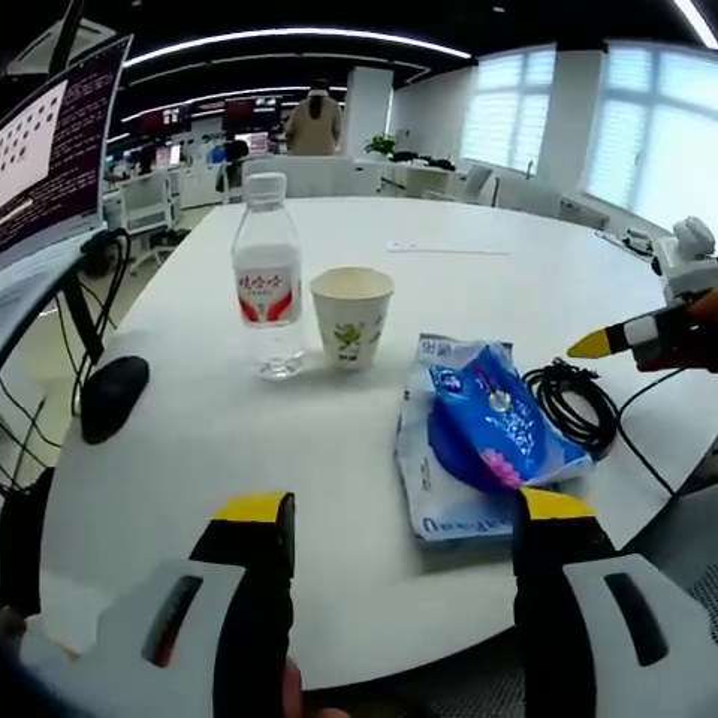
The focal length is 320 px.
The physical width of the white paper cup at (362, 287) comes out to 5.7cm.
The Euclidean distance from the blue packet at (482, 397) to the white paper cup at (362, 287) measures 14.4cm.
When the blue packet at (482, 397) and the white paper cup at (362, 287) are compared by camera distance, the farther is the white paper cup.
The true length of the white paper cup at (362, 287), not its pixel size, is 9.3cm.
